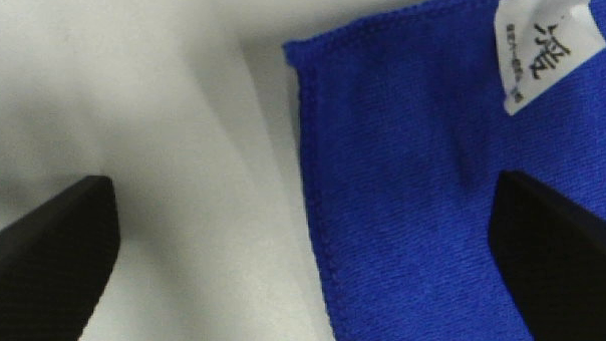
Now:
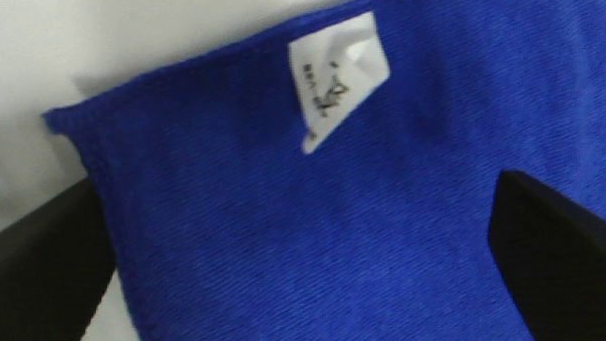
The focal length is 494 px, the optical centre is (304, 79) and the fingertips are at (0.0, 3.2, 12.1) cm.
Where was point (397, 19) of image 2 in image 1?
out of view
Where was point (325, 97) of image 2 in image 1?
[536, 59]
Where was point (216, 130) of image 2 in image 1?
[412, 81]
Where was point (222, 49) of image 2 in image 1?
[433, 1]
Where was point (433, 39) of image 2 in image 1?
out of view
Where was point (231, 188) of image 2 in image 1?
[416, 139]
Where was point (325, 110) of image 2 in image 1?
[538, 72]
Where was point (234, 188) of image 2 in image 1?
[419, 139]
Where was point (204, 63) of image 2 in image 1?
[416, 13]
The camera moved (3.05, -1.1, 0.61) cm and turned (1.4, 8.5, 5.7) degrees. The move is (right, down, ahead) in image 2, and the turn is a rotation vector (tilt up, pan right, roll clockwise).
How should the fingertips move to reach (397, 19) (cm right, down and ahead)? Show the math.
Same point in image 1: out of view, so can't triangulate
Depth: about 13.2 cm
Right of the camera = (x - centre x) * depth / focal length = (397 - 304) * 13.2 / 494 = 2.5 cm
Down from the camera = (y - centre y) * depth / focal length = (19 - 79) * 13.2 / 494 = -1.6 cm
Offset = (right, down, depth) - fingertips = (2.5, -1.6, 13.2) - (0.0, 3.2, 12.1) = (2.5, -4.8, 1.1) cm
Would closing now pinch that exact spot? no
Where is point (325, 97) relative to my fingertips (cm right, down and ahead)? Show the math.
Same point in image 1: (536, 59)
Lens distortion: small
Without the rotation = (536, 59) rotated by (-1.4, -8.5, -5.7) degrees = (449, 54)
Parallax in x = 449 - 325 = 124 px
Pixels from centre = 449 - 304 = 145 px
Depth = (focal length * move right - pixels from centre * move ahead) / parallax = (494 * 3.05 - 145 * 0.61) / 124 = (1506.7 - 88.45) / 124 = 1418.25 / 124 = 11.4 cm
Right of the camera = (x - centre x) * depth / focal length = (325 - 304) * 11.4 / 494 = 0.5 cm
Down from the camera = (y - centre y) * depth / focal length = (97 - 79) * 11.4 / 494 = 0.4 cm
Offset = (right, down, depth) - fingertips = (0.5, 0.4, 11.4) - (0.0, 3.2, 12.1) = (0.5, -2.8, -0.7) cm
Would closing now pinch that exact spot? no
